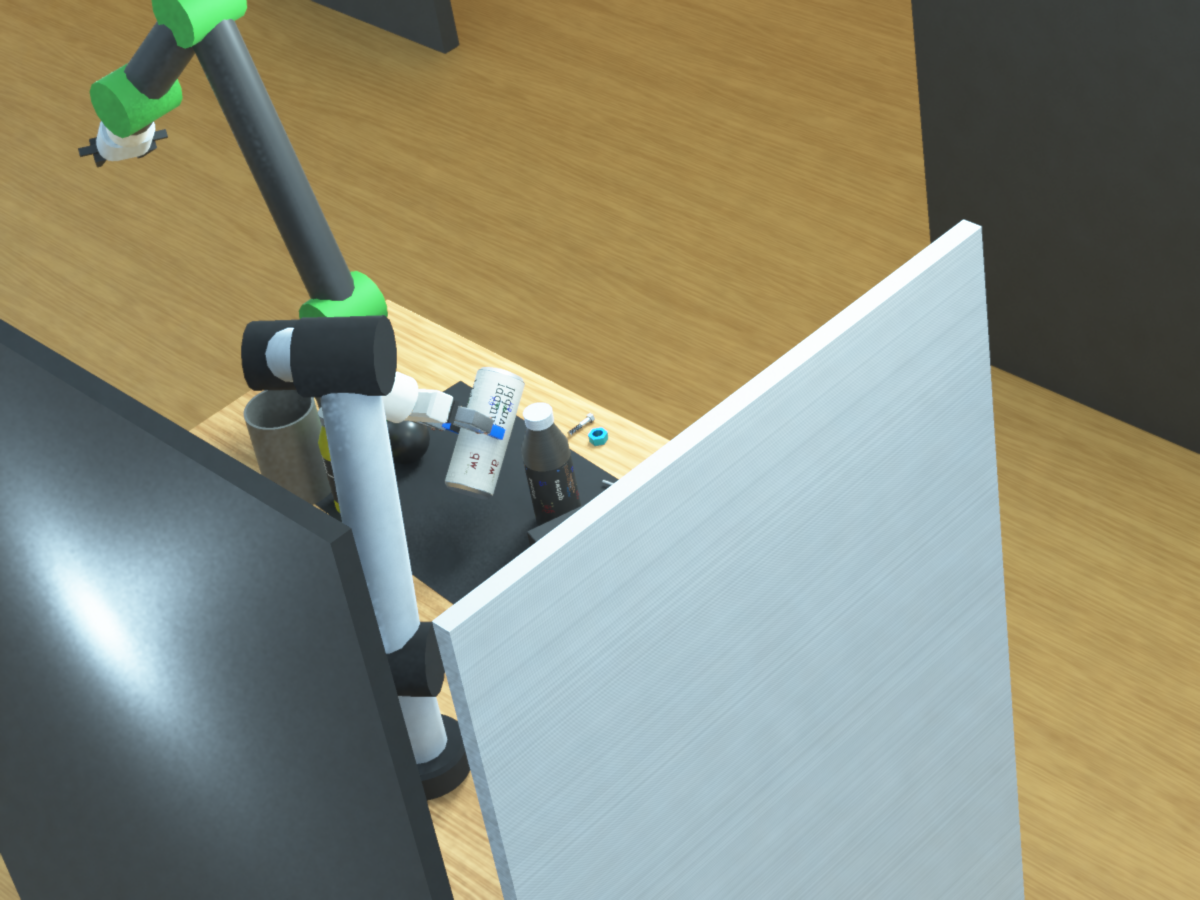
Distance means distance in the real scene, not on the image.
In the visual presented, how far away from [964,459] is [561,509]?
1.624 feet

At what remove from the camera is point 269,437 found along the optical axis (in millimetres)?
2704

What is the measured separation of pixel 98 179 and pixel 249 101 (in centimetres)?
253.9

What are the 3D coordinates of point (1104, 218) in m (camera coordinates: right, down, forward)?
(0.767, -0.352, 3.789)

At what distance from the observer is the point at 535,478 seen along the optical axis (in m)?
2.620

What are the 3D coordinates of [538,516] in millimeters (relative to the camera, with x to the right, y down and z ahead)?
(-66, 71, 2660)

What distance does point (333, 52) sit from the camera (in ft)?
17.639

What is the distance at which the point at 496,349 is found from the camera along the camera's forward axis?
4.429 m

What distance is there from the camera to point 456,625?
6.232ft

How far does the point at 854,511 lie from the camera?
2.232m

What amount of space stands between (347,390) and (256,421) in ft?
1.993

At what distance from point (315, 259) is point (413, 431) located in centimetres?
21.8

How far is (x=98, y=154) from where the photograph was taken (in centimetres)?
289.2

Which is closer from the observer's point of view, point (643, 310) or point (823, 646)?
point (823, 646)

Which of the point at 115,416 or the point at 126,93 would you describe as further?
the point at 126,93

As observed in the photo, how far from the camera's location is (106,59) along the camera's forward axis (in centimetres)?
550.6
